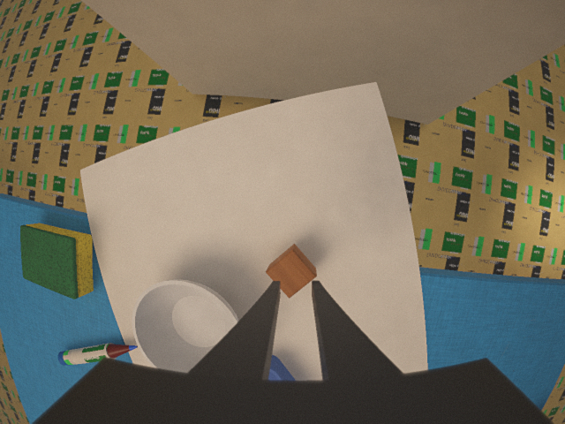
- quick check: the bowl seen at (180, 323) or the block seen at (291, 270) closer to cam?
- the block
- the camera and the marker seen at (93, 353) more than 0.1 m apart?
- yes
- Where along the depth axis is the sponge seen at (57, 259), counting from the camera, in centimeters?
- about 21.9 cm
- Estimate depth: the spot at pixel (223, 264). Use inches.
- about 9.3 in
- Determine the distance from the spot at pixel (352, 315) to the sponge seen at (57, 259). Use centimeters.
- about 27.8 cm
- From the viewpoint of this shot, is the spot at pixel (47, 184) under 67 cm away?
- no
